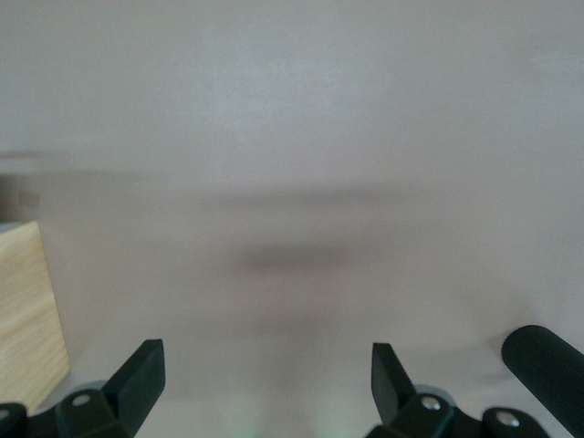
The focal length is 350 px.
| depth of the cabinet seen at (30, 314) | 50.2 cm |
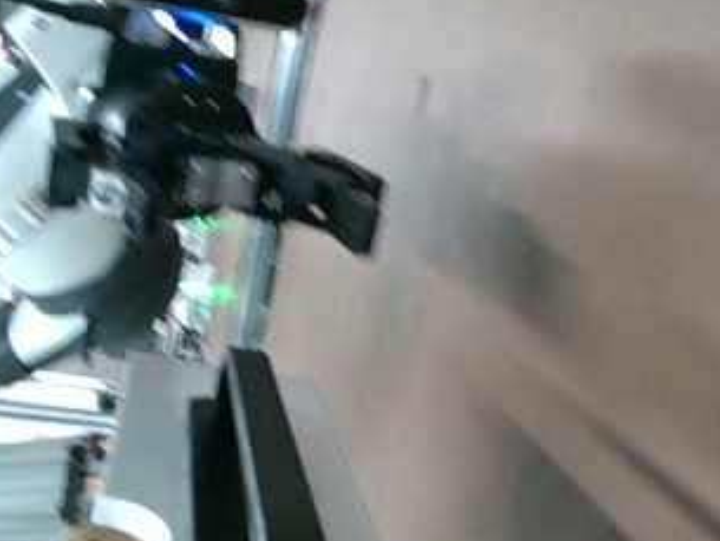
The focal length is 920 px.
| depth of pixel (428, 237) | 65.8 cm |
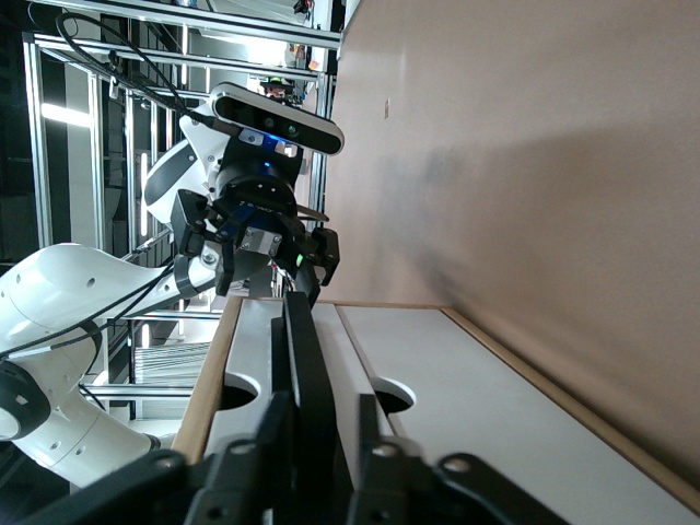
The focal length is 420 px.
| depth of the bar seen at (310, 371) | 16.9 cm |
